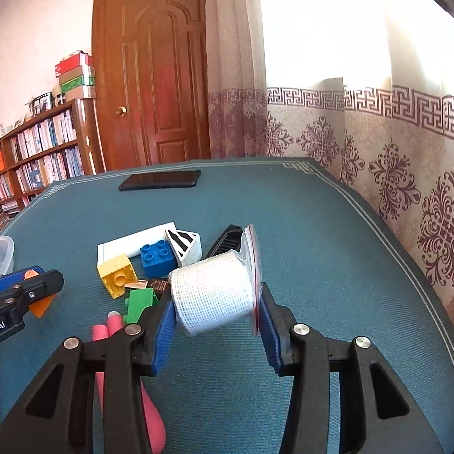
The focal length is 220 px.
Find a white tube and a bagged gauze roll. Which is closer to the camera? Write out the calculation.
White tube: pixel (130, 244), depth ≈ 22.8 cm
Bagged gauze roll: pixel (215, 292), depth ≈ 10.1 cm
Compare the depths: 10.1 < 22.8
Closer to the camera: bagged gauze roll
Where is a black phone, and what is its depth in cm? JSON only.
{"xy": [178, 178], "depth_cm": 41.1}
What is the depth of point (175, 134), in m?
1.23
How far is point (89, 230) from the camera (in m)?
0.29
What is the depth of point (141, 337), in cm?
7.2
